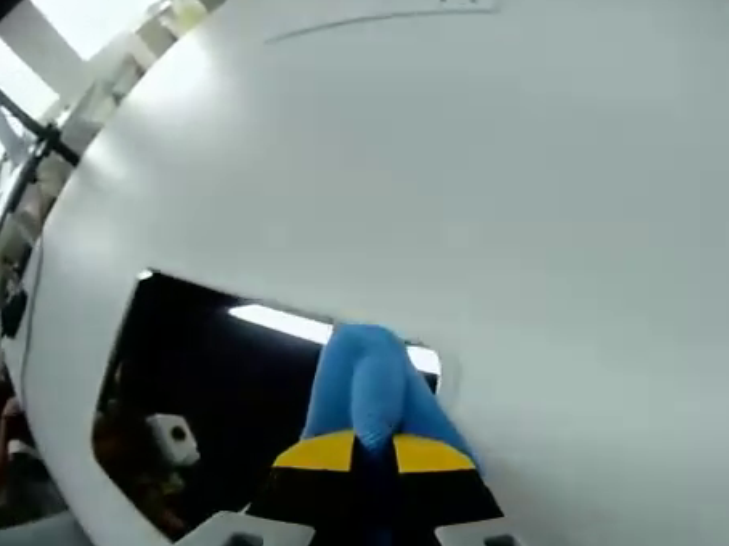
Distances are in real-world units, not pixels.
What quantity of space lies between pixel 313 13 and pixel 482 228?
0.410m

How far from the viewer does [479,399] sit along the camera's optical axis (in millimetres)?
126

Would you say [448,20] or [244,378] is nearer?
[244,378]

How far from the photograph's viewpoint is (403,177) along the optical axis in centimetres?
18.6

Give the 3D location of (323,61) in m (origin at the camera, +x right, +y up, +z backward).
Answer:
(-0.038, 0.202, -0.277)

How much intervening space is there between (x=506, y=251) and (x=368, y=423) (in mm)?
99

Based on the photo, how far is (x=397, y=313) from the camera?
0.504 ft

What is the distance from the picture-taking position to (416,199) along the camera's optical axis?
0.176 m

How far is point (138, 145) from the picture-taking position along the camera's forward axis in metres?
0.358

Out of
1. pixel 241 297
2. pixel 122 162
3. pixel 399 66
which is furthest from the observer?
pixel 122 162

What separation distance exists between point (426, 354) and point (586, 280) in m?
0.082

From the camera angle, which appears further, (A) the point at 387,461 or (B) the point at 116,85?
(B) the point at 116,85

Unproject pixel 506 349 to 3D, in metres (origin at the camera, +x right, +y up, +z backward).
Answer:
(0.060, -0.032, -0.132)

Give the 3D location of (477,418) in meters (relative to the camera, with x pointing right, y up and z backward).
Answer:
(0.046, -0.059, -0.123)

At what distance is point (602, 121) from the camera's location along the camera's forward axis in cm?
16.0

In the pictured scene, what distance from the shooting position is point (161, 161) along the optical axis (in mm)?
303

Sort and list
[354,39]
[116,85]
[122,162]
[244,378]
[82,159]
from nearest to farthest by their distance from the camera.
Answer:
[244,378] → [354,39] → [122,162] → [82,159] → [116,85]

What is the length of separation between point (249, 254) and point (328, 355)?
97mm

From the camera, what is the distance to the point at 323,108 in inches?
9.42

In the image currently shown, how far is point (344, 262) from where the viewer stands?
6.85 inches

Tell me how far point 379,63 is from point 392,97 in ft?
0.187

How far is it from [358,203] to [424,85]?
111 millimetres
